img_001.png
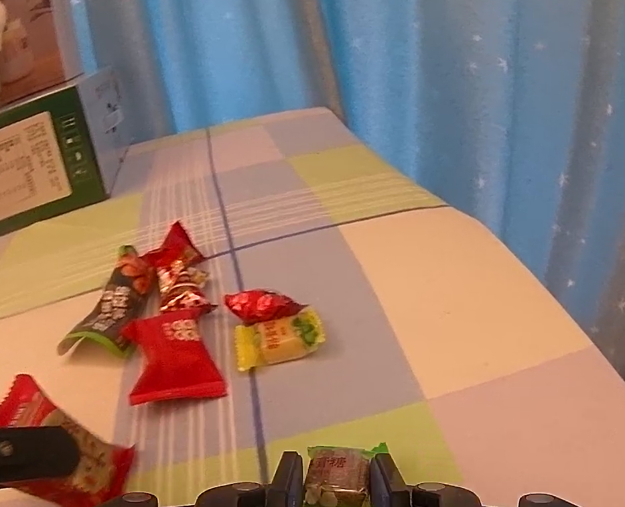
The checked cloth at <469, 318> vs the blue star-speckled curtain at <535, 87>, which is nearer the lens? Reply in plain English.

Out of the checked cloth at <469, 318> and the blue star-speckled curtain at <535, 87>, closest to the camera is the checked cloth.

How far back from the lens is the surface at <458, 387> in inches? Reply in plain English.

Relative to the camera, the surface at <458, 387> sits at a depth of 8.5 in.

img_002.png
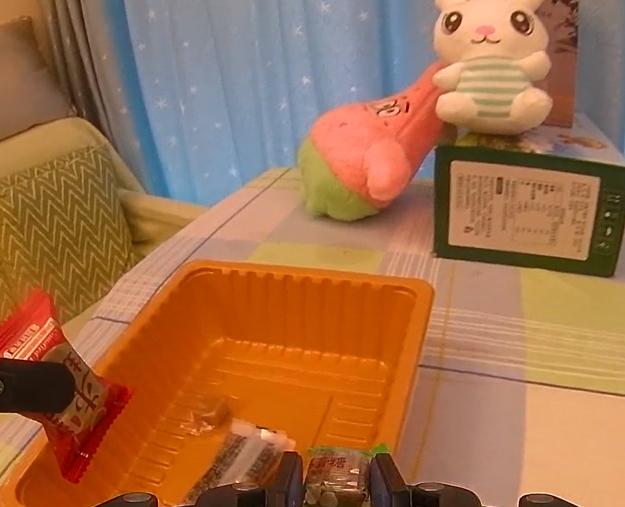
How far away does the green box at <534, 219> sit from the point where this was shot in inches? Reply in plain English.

Relative to the camera, the green box at <534, 219> sits at a depth of 18.6 in.

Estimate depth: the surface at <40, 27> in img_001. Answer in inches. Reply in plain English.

The z-distance from the camera to the surface at <40, 27> in img_001 is 19.8 in.

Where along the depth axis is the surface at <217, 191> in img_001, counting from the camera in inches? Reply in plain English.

Seen from the camera, the surface at <217, 191> in img_001 lies at a depth of 17.8 in.

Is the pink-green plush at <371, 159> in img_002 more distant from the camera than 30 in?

no

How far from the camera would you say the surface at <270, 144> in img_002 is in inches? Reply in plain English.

The scene depth at the surface at <270, 144> in img_002 is 45.3 in.

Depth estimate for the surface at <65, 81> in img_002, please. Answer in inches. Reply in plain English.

The scene depth at the surface at <65, 81> in img_002 is 54.7 in.

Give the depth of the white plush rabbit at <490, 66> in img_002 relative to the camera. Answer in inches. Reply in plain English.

The white plush rabbit at <490, 66> in img_002 is at a depth of 18.0 in.

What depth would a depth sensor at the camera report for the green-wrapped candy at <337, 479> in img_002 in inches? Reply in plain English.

The distance between the lens and the green-wrapped candy at <337, 479> in img_002 is 4.9 in.

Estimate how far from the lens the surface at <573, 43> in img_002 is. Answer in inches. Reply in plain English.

The image puts the surface at <573, 43> in img_002 at a depth of 19.5 in.

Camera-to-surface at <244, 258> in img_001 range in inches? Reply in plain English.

In camera coordinates, the surface at <244, 258> in img_001 has a depth of 13.4 in.

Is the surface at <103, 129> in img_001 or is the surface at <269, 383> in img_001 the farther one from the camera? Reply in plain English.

Between the surface at <103, 129> in img_001 and the surface at <269, 383> in img_001, the more distant from the lens is the surface at <103, 129> in img_001.

